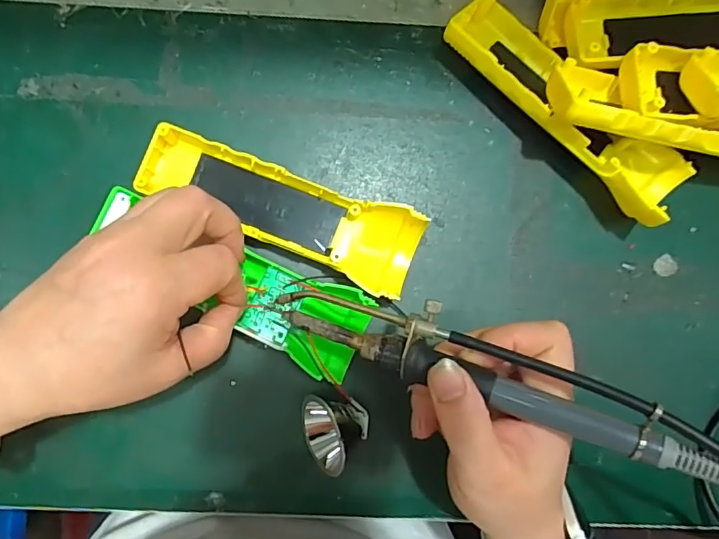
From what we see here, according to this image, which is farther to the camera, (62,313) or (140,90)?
(140,90)

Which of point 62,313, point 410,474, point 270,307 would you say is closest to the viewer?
point 62,313

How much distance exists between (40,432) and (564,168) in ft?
1.149

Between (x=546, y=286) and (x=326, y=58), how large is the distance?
0.194 m

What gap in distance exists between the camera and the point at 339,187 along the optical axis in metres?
0.311

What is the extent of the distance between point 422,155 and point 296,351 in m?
0.141

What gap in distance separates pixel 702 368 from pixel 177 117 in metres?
0.353

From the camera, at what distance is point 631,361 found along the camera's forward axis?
32.0 centimetres

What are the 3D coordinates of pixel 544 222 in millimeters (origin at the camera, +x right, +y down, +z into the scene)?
(111, -28, 318)

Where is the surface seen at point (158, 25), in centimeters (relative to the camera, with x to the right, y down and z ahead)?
(-12.4, -14.9, 30.4)

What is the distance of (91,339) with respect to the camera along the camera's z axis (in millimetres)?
191

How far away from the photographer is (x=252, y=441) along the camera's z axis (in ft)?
0.969

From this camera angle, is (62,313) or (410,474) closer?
(62,313)

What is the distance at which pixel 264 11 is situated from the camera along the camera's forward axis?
1.019ft

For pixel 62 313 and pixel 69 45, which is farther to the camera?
pixel 69 45

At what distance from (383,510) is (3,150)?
31.2 centimetres

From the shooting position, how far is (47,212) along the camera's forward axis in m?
0.289

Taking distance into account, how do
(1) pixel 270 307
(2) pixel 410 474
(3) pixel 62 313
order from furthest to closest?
(2) pixel 410 474
(1) pixel 270 307
(3) pixel 62 313

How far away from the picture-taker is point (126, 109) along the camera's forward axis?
0.298 meters

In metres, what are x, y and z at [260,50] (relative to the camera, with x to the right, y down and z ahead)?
(-0.061, -0.133, 0.308)

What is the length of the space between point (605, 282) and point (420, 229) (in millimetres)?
121

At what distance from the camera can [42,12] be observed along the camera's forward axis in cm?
29.7

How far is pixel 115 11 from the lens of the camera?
301 millimetres
